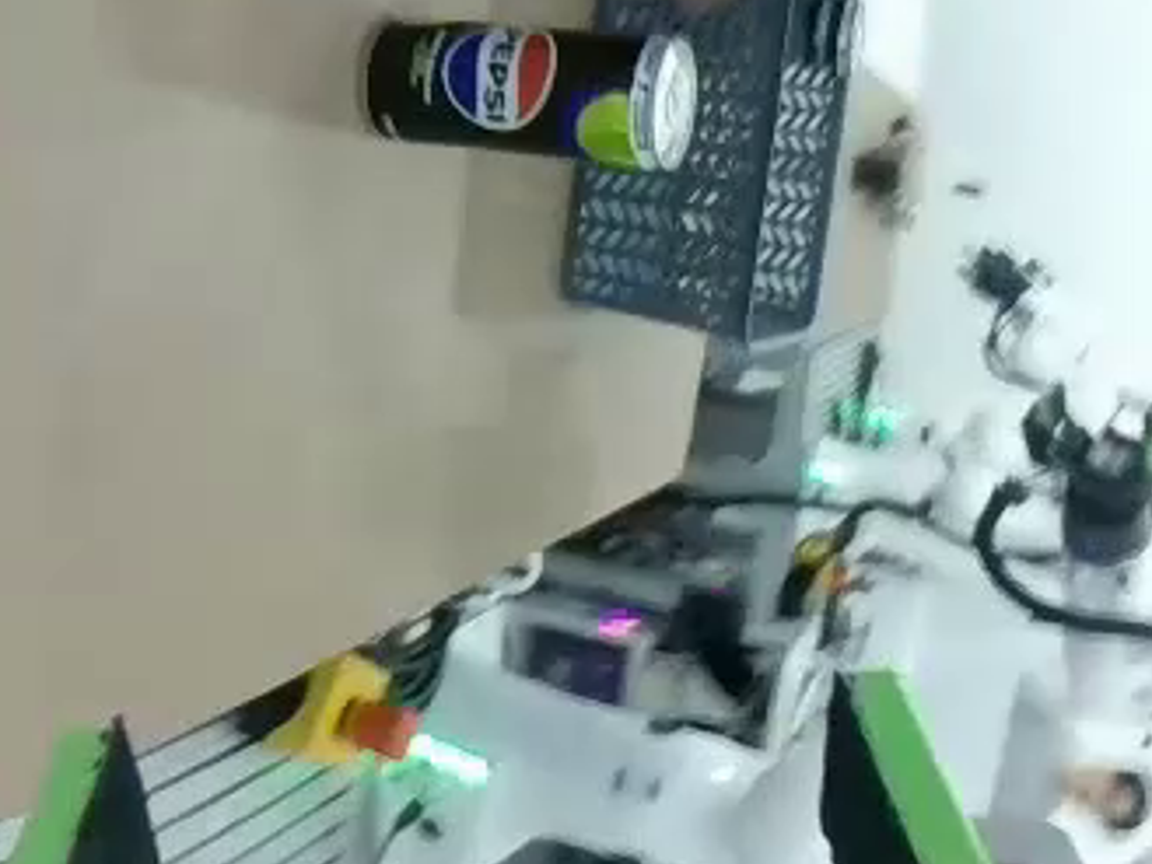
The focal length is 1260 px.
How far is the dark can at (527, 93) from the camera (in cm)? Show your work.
Actual size ~ 14.4 cm
Edges: (367, 82), (695, 106)
Apparent size = sqrt((695 - 367)**2 + (106 - 82)**2) = 329 px
Distance from the camera = focal length * actual size / apparent size = 1260 * 14.4 / 329 = 55.1 cm
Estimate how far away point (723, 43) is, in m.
0.74
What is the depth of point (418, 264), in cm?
62.9
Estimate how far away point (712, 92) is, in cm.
74.7
